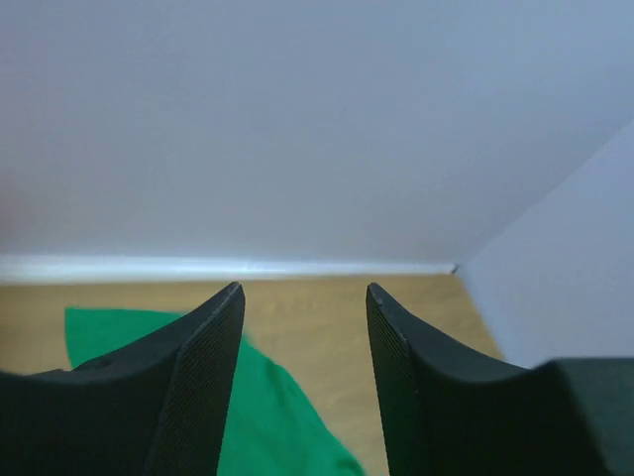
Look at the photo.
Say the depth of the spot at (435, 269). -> The spot at (435, 269) sits about 93.0 centimeters away.
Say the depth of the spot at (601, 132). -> The spot at (601, 132) sits about 68.3 centimeters away.
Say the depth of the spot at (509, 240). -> The spot at (509, 240) sits about 86.4 centimeters away.
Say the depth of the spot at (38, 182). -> The spot at (38, 182) sits about 44.5 centimeters away.
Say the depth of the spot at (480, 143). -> The spot at (480, 143) sits about 61.6 centimeters away.
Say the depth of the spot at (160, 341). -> The spot at (160, 341) sits about 8.9 centimeters away.
